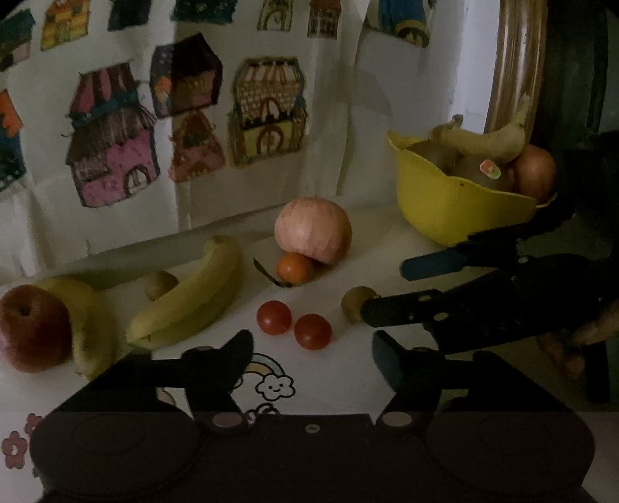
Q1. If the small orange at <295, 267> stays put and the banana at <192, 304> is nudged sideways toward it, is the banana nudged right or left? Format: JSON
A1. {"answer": "right"}

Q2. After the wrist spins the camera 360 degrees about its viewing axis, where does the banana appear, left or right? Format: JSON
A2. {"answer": "left"}

